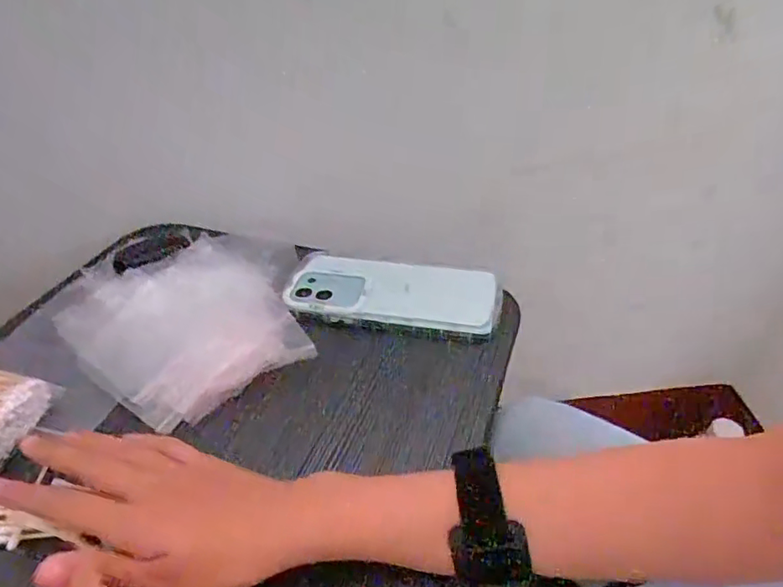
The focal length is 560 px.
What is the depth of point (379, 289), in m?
0.440
